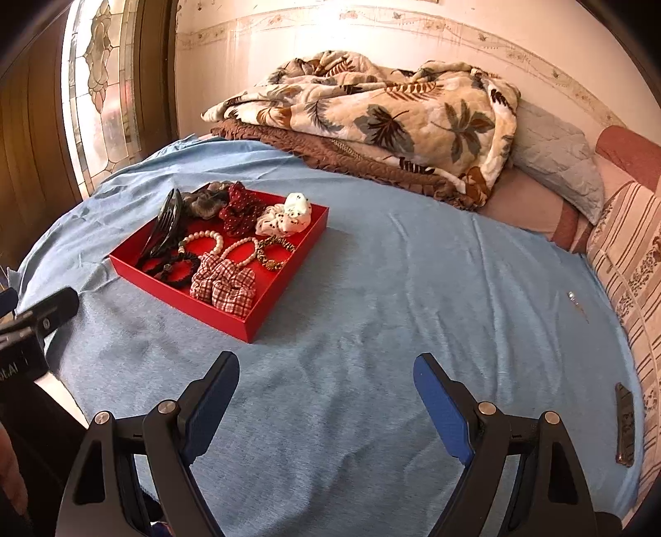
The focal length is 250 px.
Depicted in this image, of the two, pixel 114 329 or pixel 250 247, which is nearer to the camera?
pixel 114 329

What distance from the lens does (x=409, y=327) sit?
27.2cm

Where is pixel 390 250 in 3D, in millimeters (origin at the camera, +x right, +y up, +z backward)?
(97, 51, -370)

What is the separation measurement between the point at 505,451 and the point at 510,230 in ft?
2.075

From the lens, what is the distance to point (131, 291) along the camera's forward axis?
25.0 cm

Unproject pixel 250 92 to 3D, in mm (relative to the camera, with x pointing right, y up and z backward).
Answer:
(-250, 637, -634)

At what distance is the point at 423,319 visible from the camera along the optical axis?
11.05 inches

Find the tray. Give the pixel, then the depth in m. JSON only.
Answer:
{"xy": [198, 304], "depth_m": 0.220}

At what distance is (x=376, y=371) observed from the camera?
227mm

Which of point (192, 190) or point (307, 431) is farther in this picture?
point (192, 190)

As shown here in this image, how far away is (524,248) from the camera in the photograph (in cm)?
43.6

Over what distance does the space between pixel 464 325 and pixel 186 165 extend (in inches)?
28.27

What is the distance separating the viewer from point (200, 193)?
337 mm

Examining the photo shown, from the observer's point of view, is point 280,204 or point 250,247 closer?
point 250,247

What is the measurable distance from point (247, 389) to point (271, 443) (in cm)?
5.2

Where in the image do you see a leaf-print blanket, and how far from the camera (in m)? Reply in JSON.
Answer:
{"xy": [384, 112], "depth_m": 0.458}

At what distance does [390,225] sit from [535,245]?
0.404 m

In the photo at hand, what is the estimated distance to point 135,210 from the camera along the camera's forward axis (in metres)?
0.389

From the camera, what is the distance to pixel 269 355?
22.6 centimetres
